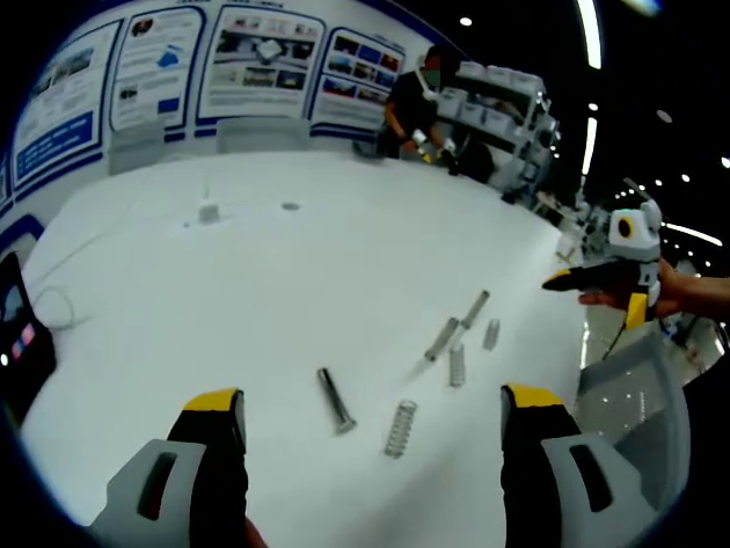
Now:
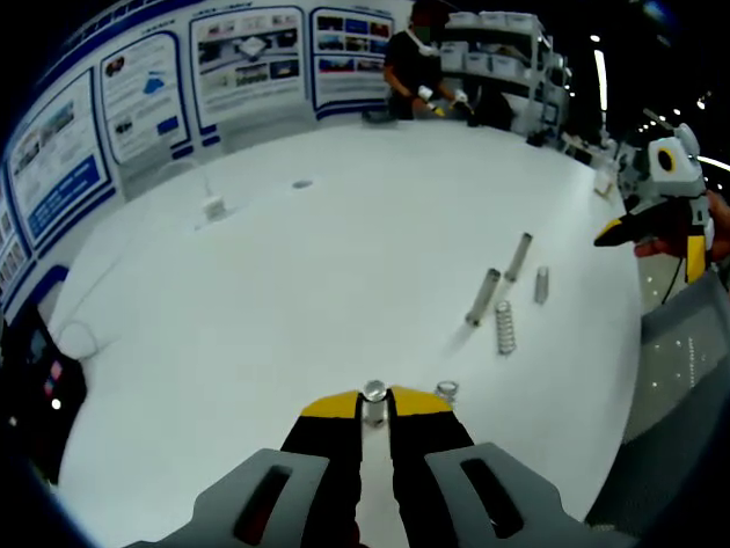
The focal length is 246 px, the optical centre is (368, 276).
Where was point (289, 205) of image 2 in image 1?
[277, 225]
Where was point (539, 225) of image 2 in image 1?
[498, 281]
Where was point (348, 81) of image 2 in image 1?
[345, 106]
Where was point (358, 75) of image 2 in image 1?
[356, 103]
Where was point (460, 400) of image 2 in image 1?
[416, 419]
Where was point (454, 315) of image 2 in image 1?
[414, 351]
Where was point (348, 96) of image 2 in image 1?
[341, 121]
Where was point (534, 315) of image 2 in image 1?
[483, 359]
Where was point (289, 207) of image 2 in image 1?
[277, 228]
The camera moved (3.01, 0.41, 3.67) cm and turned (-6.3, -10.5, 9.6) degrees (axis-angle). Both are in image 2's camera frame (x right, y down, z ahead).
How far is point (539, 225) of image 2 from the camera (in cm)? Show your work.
Same point in image 1: (498, 281)
Lens distortion: too large to triangulate
Depth ≈ 33.7 cm
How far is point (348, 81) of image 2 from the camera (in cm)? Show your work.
Same point in image 1: (345, 106)
Lens distortion: too large to triangulate
Depth ≈ 179.4 cm
